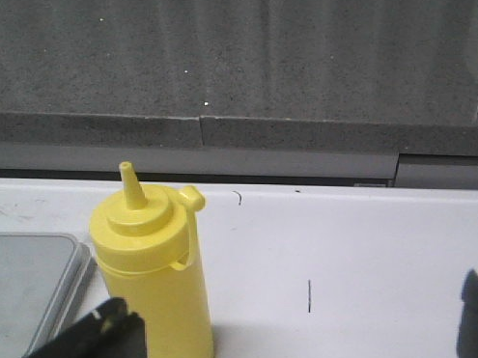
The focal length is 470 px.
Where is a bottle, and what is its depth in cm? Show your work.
Pixel: (162, 278)
Edge pixels: (104, 280), (202, 274)
Apparent span = sqrt((202 - 104)^2 + (280 - 274)^2) = 98 px
Actual span: about 5.8 cm
Distance = focal length * actual span / apparent span = 470 * 5.8 / 98 = 27.8 cm
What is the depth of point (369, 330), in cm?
41.9
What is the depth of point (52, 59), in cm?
60.5
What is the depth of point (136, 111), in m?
0.513
